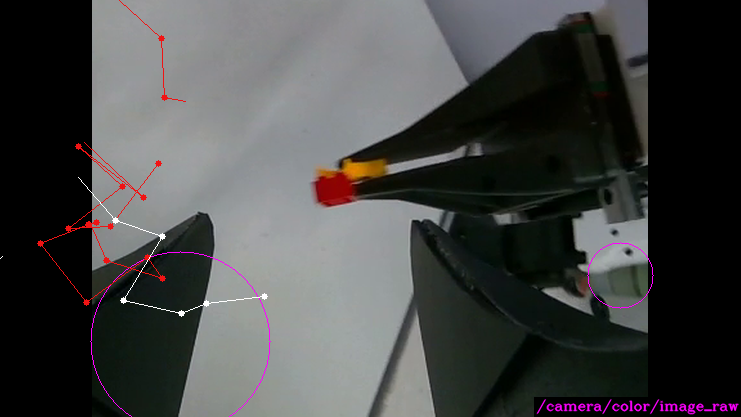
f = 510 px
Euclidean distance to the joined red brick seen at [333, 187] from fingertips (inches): 3
